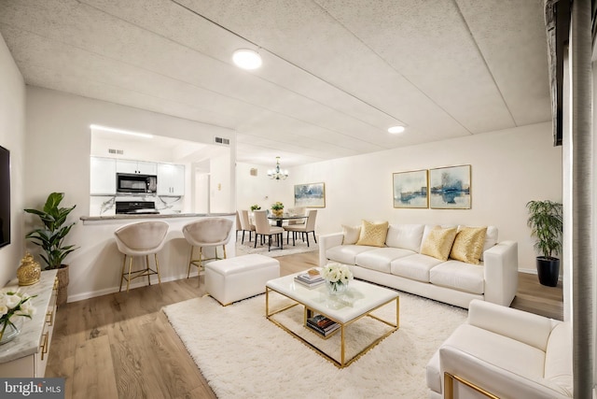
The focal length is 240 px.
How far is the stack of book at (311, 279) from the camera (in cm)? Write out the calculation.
Edges: (294, 279), (324, 279)
Real span ~ 32.3 cm
Apparent span = 324 - 294 = 30 px
Depth = focal length * real span / apparent span = 240 * 32.3 / 30 = 258.4 cm
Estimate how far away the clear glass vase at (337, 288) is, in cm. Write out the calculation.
Edges: (326, 285), (348, 285)
Real span ~ 19.8 cm
Apparent span = 348 - 326 = 22 px
Depth = focal length * real span / apparent span = 240 * 19.8 / 22 = 216.0 cm
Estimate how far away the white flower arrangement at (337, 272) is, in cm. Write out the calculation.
Edges: (321, 273), (352, 273)
Real span ~ 28.0 cm
Apparent span = 352 - 321 = 31 px
Depth = focal length * real span / apparent span = 240 * 28.0 / 31 = 216.8 cm
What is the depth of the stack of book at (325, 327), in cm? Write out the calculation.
Edges: (309, 317), (333, 332)
Real span ~ 25.9 cm
Apparent span = sqrt((333 - 309)**2 + (332 - 317)**2) = 28 px
Depth = focal length * real span / apparent span = 240 * 25.9 / 28 = 222.0 cm
